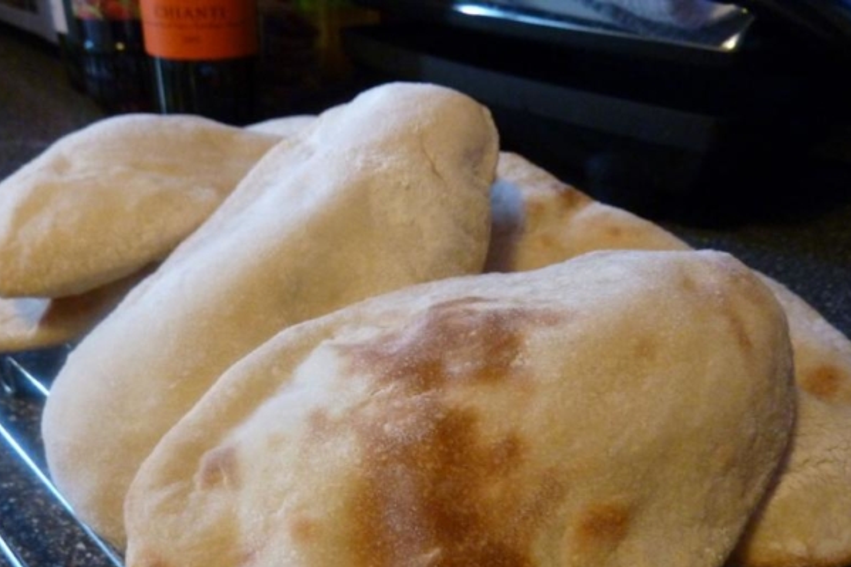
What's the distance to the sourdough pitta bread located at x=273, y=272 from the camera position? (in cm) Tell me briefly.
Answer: Along the camera's viewing axis, the sourdough pitta bread located at x=273, y=272 is 39.1 centimeters out.
